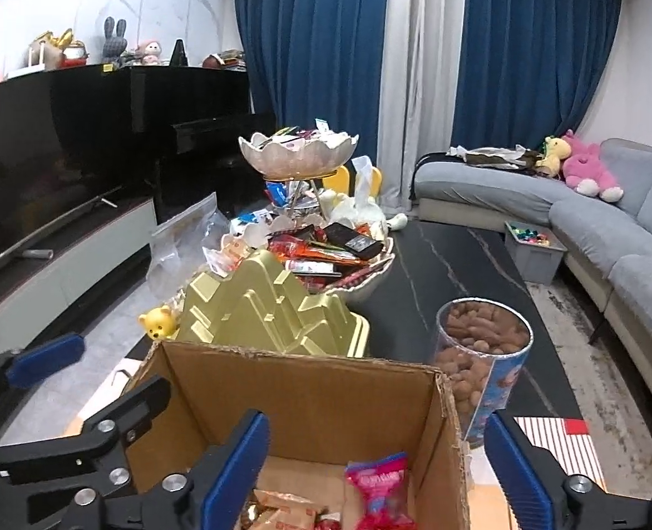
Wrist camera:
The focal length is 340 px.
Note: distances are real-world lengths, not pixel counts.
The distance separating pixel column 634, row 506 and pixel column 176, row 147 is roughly 1.8 metres.
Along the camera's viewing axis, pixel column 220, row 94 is 2.2 metres out.
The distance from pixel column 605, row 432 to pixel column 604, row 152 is 2.2 metres.
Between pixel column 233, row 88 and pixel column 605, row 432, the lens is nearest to pixel column 605, row 432.
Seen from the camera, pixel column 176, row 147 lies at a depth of 1.5 metres.
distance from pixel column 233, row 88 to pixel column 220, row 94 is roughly 0.2 metres
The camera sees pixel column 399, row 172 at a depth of 2.5 metres.
